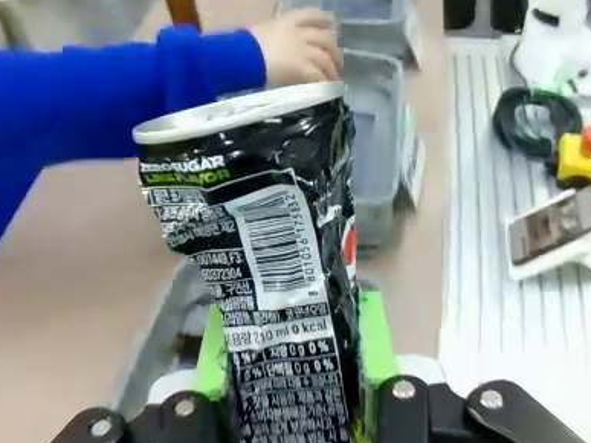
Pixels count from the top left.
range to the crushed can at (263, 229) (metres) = 0.107
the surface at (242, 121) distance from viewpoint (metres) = 0.100
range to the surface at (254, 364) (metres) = 0.115
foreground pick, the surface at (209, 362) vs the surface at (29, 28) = surface at (209, 362)
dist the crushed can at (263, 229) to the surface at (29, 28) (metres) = 2.261
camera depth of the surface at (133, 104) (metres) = 0.479
